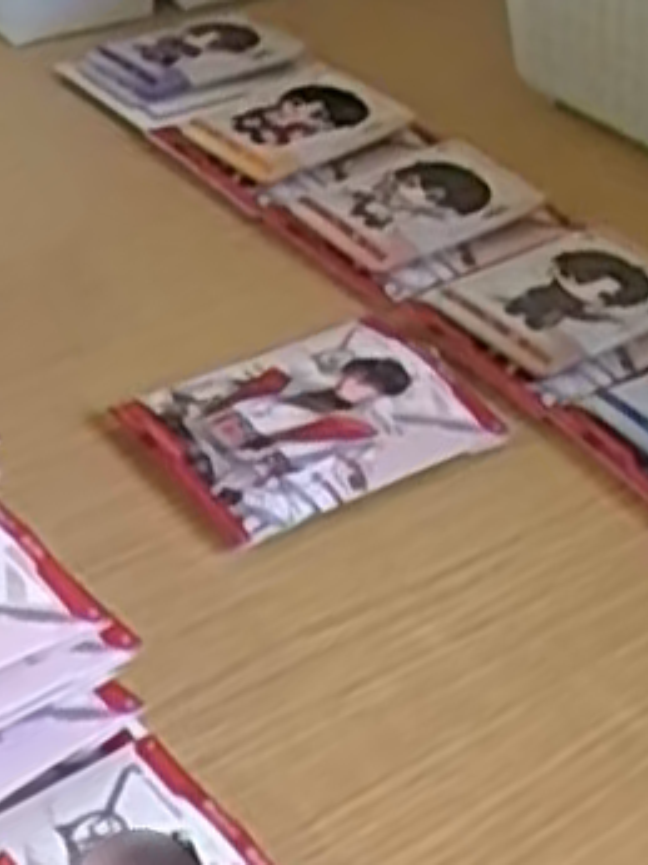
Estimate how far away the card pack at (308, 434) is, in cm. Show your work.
Edge pixels: (110, 409), (506, 440)
Physical span ~ 12.2 cm
Span in the image = sqrt((506 - 110)**2 + (440 - 409)**2) = 397 px
Focal length ~ 1590 px
Distance from the camera = focal length * physical span / span in the image = 1590 * 12.2 / 397 = 48.9 cm
